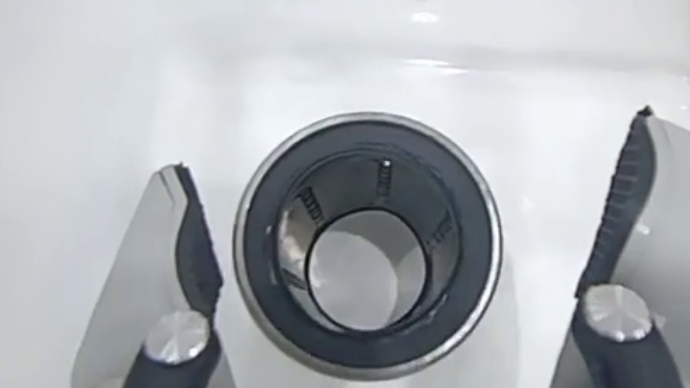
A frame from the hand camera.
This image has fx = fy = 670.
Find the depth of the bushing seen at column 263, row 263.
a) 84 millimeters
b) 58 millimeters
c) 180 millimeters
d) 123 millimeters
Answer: d)
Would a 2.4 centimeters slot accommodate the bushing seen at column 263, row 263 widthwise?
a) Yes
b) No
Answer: b)
